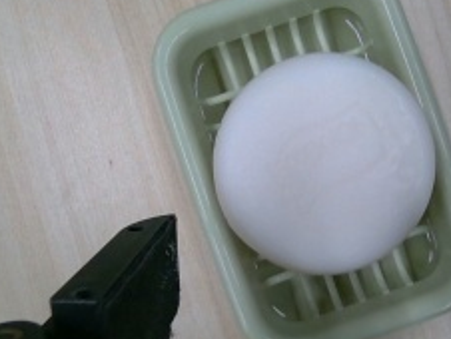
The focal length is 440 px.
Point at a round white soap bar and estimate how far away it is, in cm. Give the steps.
Position in the image: (322, 164)
Endpoints: (259, 256), (386, 72)
Apparent size = √((386 − 259)² + (256 − 72)²) = 224 px
Physical size ≈ 6.3 cm
Distance = focal length × physical size ÷ apparent size = 440 × 6.3 ÷ 224 = 12.4 cm
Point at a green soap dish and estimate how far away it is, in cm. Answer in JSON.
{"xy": [180, 38], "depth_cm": 14.0}
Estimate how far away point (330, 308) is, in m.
0.157
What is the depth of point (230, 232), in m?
0.143
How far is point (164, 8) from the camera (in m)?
0.173
